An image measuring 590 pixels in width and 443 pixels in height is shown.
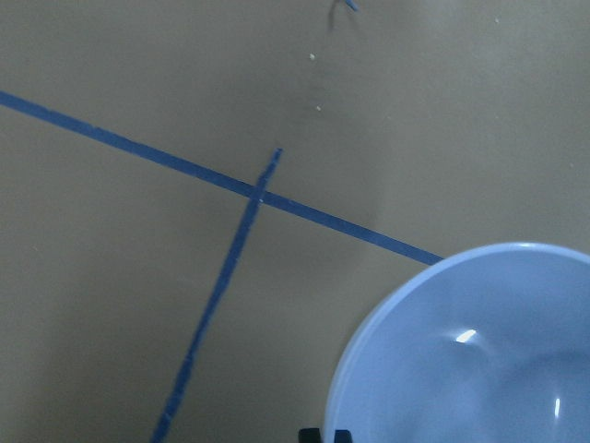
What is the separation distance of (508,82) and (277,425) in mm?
336

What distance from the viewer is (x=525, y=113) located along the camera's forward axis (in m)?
0.36

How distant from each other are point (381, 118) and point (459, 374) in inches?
8.31

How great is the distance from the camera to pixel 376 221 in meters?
0.34

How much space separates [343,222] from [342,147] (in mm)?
60

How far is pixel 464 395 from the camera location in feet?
0.66

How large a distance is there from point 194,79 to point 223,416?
0.26m

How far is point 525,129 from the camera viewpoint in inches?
14.16

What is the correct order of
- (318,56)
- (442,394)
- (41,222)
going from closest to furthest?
1. (442,394)
2. (41,222)
3. (318,56)

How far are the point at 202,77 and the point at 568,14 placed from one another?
1.040 feet

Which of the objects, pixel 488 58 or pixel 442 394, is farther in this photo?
pixel 488 58

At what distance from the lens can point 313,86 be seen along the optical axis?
1.114ft

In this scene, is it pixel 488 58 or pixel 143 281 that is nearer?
pixel 143 281

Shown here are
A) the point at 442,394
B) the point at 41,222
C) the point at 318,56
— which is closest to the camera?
the point at 442,394

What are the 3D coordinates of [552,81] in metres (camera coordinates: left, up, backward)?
(-0.219, 0.121, -0.364)

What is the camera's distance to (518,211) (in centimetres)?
35.7

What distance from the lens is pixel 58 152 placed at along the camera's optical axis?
0.32 metres

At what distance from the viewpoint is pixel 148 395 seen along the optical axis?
1.046 ft

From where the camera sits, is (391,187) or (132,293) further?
(391,187)

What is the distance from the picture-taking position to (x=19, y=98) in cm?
31.5

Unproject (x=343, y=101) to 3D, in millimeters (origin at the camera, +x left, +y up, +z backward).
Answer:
(-38, 97, -342)

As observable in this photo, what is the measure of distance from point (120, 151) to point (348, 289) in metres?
0.20

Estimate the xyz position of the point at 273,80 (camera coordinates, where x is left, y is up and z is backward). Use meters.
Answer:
(0.017, 0.112, -0.336)
